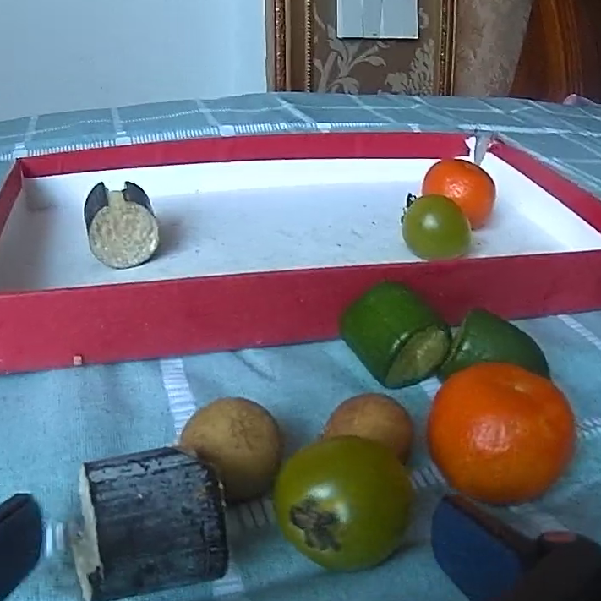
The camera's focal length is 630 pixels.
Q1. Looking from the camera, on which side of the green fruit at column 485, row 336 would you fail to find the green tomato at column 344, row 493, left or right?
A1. Right.

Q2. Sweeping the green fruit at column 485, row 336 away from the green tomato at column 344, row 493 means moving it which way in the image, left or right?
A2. Right.

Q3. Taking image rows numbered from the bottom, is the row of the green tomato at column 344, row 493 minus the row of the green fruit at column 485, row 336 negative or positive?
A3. Negative.

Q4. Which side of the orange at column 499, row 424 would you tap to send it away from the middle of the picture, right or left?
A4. Left.

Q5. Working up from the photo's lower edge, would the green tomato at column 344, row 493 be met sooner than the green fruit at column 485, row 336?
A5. Yes.

